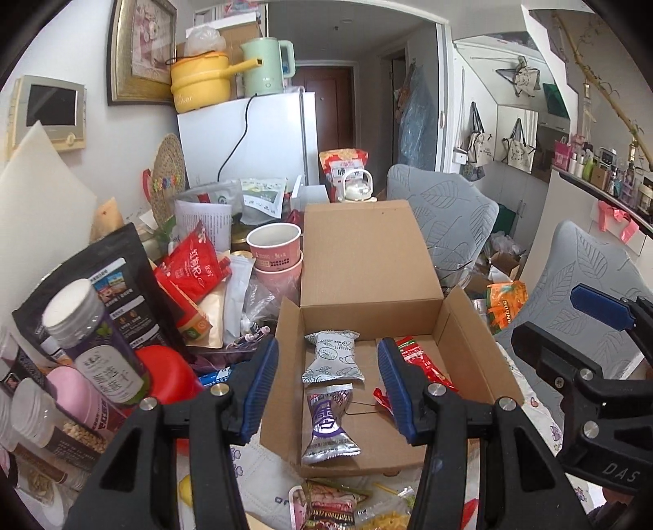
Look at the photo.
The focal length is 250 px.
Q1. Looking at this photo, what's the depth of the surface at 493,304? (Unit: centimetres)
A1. The surface at 493,304 sits about 119.5 centimetres away.

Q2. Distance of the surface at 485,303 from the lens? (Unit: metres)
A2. Close to 1.254 metres.

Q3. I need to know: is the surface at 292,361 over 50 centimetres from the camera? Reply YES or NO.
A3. NO

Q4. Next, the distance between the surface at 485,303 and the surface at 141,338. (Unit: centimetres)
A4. Roughly 154.7 centimetres.

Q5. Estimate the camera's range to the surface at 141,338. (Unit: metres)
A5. Roughly 0.258 metres.

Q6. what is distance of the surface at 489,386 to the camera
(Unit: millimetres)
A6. It's 231 millimetres away.

